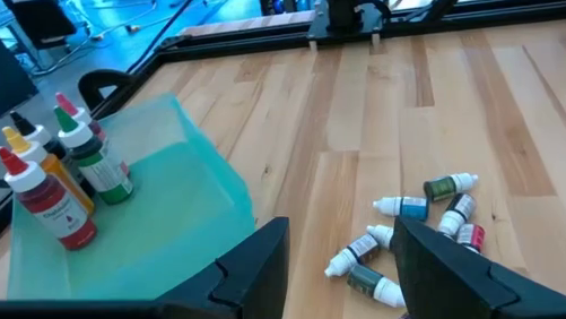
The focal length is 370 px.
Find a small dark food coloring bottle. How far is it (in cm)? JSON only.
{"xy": [103, 173], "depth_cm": 38.8}
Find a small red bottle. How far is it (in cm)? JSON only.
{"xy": [43, 196], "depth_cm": 32.7}
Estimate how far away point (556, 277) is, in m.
0.261
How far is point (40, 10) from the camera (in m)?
3.286
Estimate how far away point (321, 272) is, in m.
0.302
